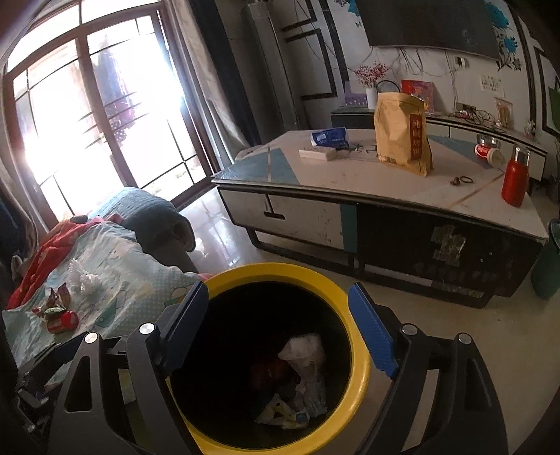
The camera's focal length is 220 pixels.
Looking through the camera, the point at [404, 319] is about 25.0 in away.
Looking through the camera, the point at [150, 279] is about 10.6 in away.
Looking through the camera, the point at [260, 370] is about 14.3 in away.
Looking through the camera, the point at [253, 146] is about 79.7 in away.
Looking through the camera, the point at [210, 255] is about 49.4 in away.
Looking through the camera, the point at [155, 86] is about 56.1 in away.
